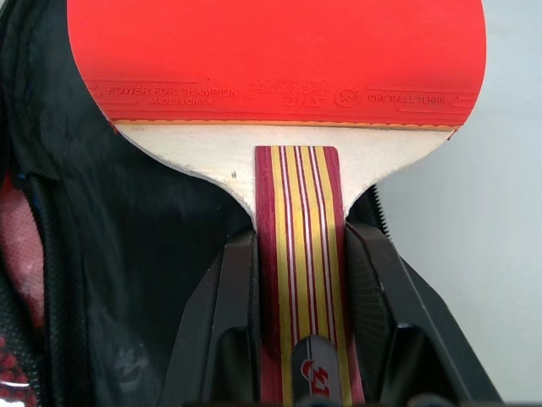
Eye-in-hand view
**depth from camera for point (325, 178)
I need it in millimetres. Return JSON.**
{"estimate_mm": 94}

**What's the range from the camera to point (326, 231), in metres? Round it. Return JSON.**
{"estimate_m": 0.09}

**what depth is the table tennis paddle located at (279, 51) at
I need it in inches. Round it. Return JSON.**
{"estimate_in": 4}

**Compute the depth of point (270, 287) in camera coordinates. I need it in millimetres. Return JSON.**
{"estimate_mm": 83}

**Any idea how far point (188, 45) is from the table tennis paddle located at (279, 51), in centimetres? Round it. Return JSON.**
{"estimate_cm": 3}

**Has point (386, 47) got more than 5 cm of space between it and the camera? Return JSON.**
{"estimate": true}

